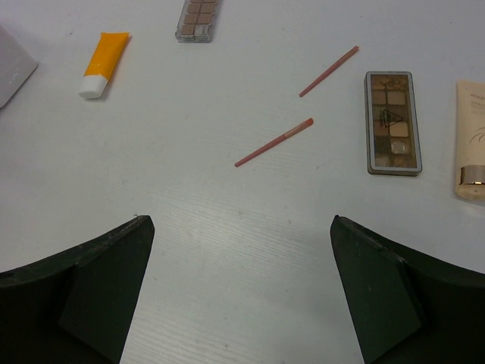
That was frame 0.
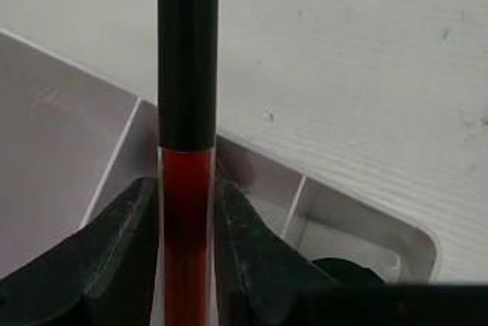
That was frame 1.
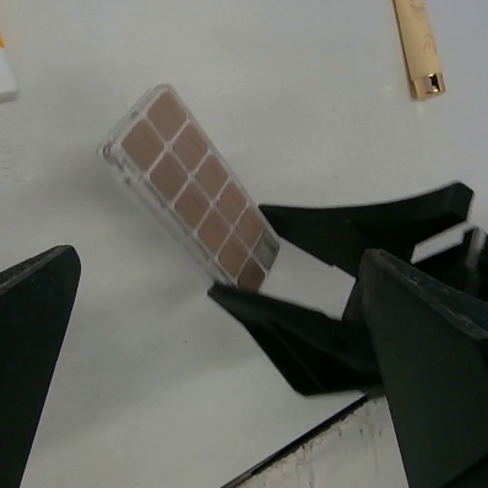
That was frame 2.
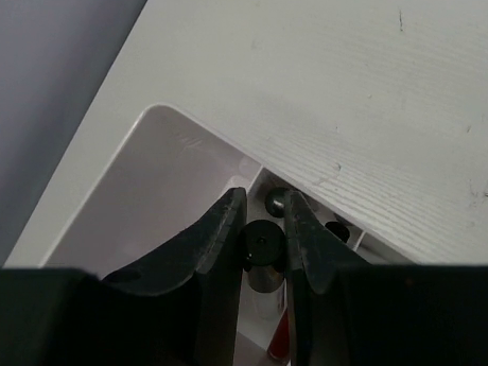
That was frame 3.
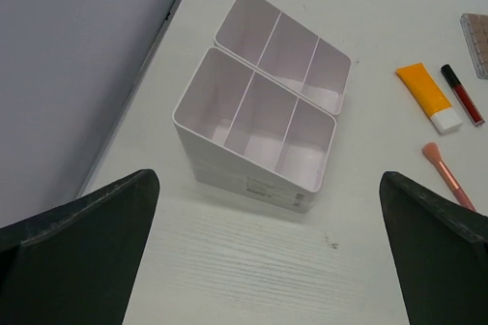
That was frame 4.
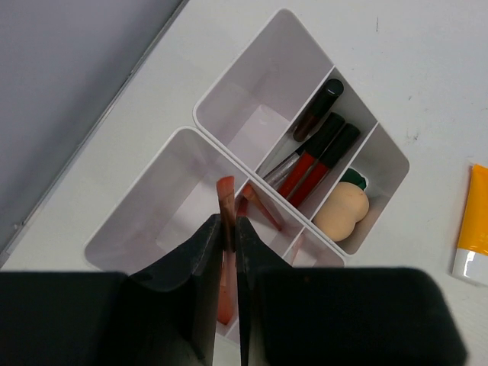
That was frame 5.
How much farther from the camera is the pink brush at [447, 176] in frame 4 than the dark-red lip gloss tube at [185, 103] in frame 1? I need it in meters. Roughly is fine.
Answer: 0.34 m
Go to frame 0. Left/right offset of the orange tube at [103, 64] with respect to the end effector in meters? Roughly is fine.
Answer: left: 0.19 m
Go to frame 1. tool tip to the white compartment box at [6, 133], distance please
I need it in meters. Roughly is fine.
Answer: roughly 0.07 m
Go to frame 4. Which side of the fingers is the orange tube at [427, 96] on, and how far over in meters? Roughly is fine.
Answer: right: 0.20 m
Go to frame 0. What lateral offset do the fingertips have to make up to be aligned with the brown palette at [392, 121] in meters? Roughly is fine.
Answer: right: 0.17 m
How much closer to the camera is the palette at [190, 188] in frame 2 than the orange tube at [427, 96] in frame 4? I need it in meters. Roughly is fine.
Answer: 0.30 m
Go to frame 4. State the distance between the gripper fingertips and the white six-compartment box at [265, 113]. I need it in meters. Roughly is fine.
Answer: roughly 0.30 m
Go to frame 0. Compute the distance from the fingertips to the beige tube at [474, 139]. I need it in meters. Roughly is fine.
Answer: roughly 0.28 m
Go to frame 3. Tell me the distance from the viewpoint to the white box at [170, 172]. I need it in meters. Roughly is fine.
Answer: roughly 0.20 m
